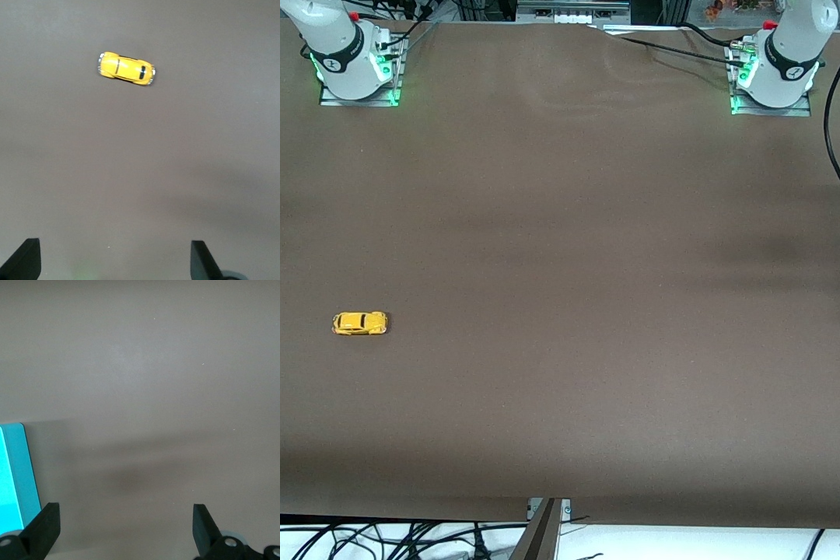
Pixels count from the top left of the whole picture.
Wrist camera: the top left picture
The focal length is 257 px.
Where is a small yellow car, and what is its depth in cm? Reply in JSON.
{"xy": [127, 68], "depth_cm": 49.6}
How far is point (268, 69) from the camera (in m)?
0.507
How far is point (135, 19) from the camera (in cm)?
49.9
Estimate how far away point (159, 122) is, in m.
0.551
